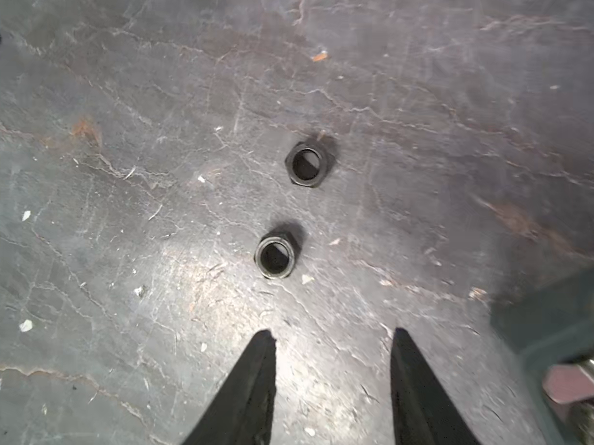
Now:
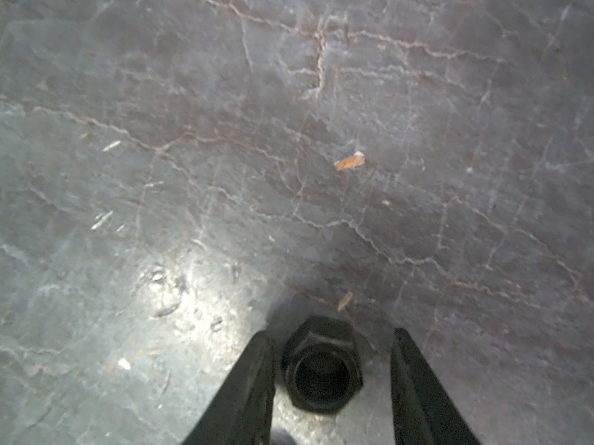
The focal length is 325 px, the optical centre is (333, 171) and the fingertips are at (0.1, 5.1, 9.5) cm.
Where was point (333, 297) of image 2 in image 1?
[314, 133]
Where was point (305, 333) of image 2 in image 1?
[297, 146]
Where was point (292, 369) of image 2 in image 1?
[290, 161]
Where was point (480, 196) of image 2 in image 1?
[393, 69]
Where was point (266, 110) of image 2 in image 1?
[273, 33]
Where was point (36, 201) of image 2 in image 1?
[156, 92]
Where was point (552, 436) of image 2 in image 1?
[450, 212]
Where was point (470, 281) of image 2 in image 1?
[391, 119]
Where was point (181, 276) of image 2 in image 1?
[231, 127]
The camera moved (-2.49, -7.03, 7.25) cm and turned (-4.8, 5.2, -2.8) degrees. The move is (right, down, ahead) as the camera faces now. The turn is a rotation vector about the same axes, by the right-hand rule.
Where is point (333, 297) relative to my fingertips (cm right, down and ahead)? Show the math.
Match in image 1: (314, 133)
Lens distortion: small
Without the rotation = (314, 133) rotated by (4.8, -5.2, 2.8) degrees = (286, 103)
Disparity in y = 103 - 297 = -194 px
Pixels from centre = 103 - 171 = -68 px
Depth = (focal length * move down - pixels from centre * move ahead) / disparity = (325 * (-7.03) - (-68) * 7.25) / (-194) = (-2284.75 - (-493)) / (-194) = -1791.75 / (-194) = 9.2 cm
Right of the camera ≈ 0.0 cm
Down from the camera ≈ 3.3 cm
Offset = (right, down, depth) - fingertips = (0.0, 3.3, 9.2) - (0.1, 5.1, 9.5) = (-0.1, -1.8, -0.3) cm
Between the fingers? maybe
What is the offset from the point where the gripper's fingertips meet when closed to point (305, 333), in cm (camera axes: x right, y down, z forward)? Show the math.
Match in image 1: (297, 146)
Lens distortion: small
Without the rotation = (297, 146) rotated by (4.8, -5.2, 2.8) degrees = (268, 115)
Disparity in y = 115 - 333 = -218 px
Pixels from centre = 115 - 171 = -56 px
Depth = (focal length * move down - pixels from centre * move ahead) / disparity = (325 * (-7.03) - (-56) * 7.25) / (-218) = (-2284.75 - (-406)) / (-218) = -1878.75 / (-218) = 8.6 cm
Right of the camera ≈ -0.7 cm
Down from the camera ≈ 4.0 cm
Offset = (right, down, depth) - fingertips = (-0.7, 4.0, 8.6) - (0.1, 5.1, 9.5) = (-0.8, -1.1, -0.9) cm
Between the fingers? maybe
